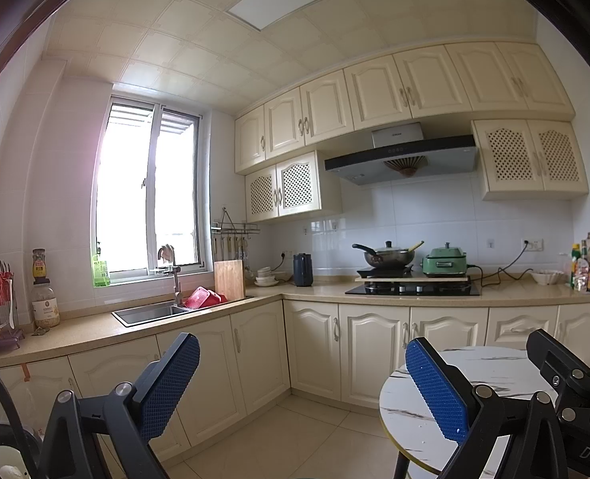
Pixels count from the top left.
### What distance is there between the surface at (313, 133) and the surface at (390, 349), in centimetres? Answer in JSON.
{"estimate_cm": 162.9}

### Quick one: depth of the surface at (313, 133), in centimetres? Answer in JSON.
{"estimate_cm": 182.2}

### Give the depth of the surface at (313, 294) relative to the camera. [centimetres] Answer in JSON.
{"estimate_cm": 159.9}

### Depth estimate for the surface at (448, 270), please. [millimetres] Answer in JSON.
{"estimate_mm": 1268}

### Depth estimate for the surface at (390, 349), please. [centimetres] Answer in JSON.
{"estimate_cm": 129.5}

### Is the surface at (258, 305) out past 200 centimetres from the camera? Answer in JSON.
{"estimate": false}

